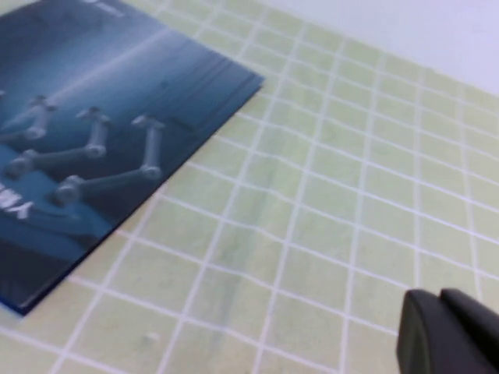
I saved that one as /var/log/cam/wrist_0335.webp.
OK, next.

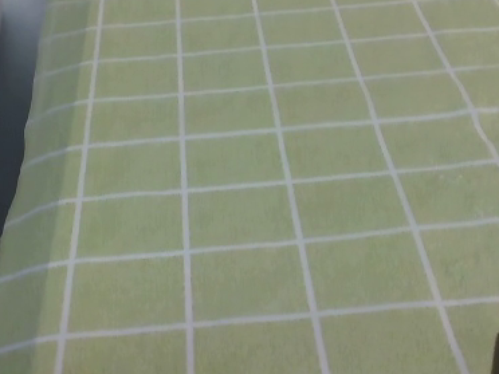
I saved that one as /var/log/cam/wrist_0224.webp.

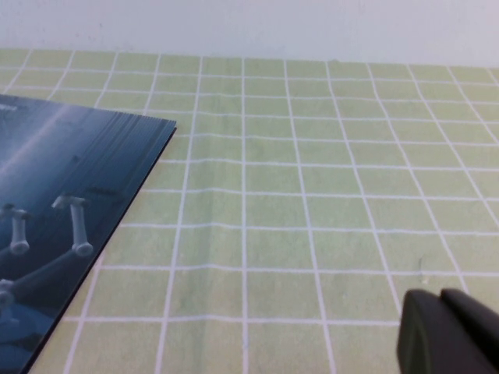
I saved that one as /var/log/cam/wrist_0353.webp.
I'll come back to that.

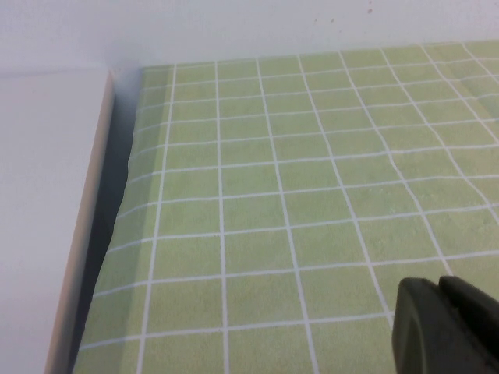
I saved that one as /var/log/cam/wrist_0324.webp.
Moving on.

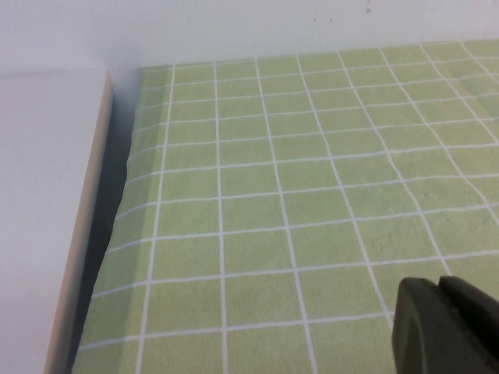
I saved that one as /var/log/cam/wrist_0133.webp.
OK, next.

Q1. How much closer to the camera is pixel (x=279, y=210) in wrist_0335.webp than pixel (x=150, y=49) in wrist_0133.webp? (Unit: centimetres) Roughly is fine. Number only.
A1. 23

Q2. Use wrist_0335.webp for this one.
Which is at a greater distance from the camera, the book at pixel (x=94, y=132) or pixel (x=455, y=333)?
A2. book at pixel (x=94, y=132)

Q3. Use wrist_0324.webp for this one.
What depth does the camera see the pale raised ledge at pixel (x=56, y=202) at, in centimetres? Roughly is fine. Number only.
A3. 40

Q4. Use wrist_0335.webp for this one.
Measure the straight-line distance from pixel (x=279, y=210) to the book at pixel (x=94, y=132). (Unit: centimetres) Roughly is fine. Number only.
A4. 14

